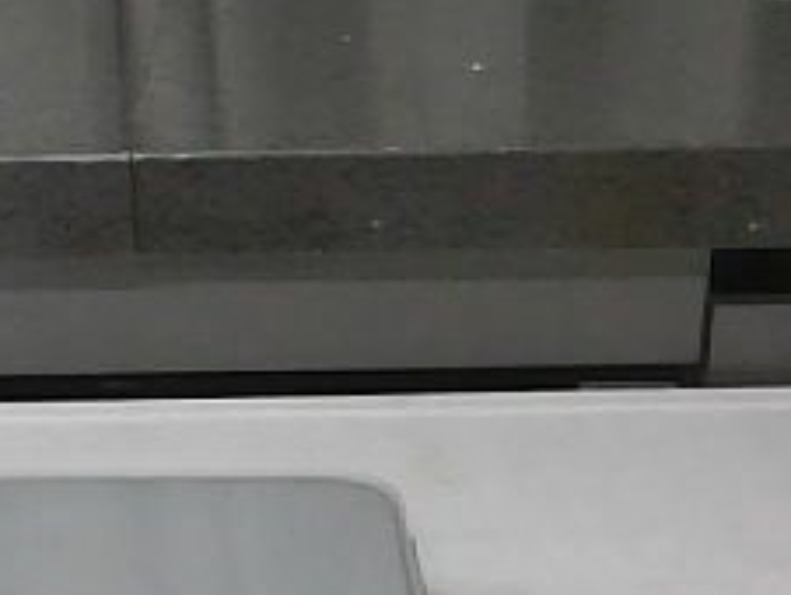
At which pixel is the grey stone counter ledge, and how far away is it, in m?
(425, 99), 1.291 m
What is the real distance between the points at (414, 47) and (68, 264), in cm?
70.8
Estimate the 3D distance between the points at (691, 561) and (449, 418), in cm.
13.9
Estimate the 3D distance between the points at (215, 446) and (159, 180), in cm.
9.9
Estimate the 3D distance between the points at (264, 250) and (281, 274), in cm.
1.7
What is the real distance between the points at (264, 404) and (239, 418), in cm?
1.3
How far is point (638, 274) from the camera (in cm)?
65.7
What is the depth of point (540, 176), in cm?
62.5
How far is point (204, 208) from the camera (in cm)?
63.3
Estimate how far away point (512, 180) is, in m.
0.626
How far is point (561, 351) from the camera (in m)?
0.672
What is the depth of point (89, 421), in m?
0.646
